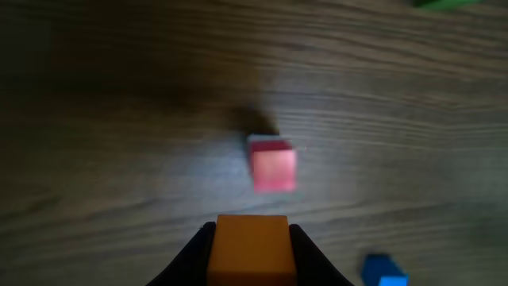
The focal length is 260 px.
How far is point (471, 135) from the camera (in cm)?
22.2
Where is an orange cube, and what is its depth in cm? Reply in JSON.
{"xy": [247, 246], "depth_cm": 7.6}
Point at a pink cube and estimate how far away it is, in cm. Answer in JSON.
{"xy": [273, 166], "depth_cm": 15.8}
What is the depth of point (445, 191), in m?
0.23
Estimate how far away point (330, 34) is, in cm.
19.0
